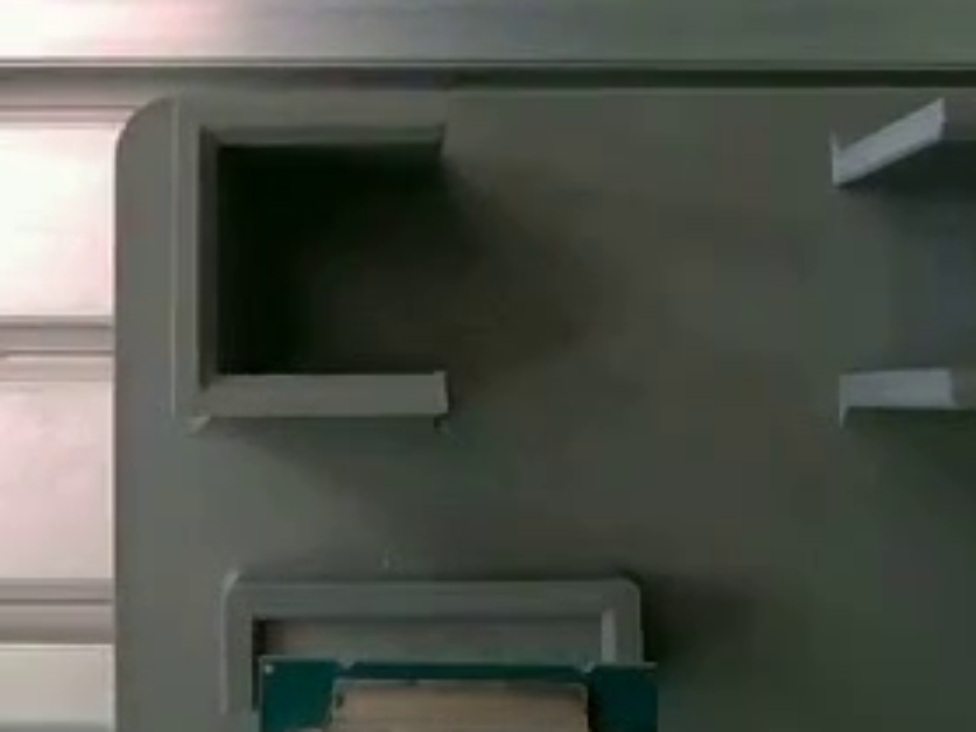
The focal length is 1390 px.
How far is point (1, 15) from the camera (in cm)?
21.6
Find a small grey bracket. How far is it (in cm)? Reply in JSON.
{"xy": [351, 618], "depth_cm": 19.2}
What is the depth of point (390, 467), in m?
0.205
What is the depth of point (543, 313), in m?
0.206
